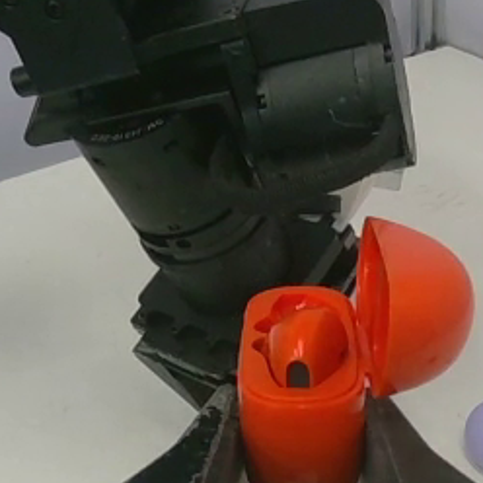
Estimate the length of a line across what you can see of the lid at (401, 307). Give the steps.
Real span ≈ 1.9 cm
Edge pixels: (357, 307), (472, 307)
Span in pixels = 472 − 357 = 115 px
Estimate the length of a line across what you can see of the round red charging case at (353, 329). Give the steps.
Real span ≈ 4.7 cm
Edge pixels: (248, 464), (425, 237)
Span in pixels = √((425 − 248)² + (464 − 237)²) = 288 px
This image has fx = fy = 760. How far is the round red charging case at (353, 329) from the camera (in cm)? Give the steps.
Depth = focal length × real span / span in pixels = 760 × 4.7 / 288 = 12.4 cm
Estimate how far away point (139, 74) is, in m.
0.23
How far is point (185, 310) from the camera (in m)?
0.34
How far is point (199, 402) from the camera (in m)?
0.38
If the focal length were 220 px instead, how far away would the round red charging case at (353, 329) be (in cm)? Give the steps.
Depth = focal length × real span / span in pixels = 220 × 4.7 / 288 = 3.6 cm
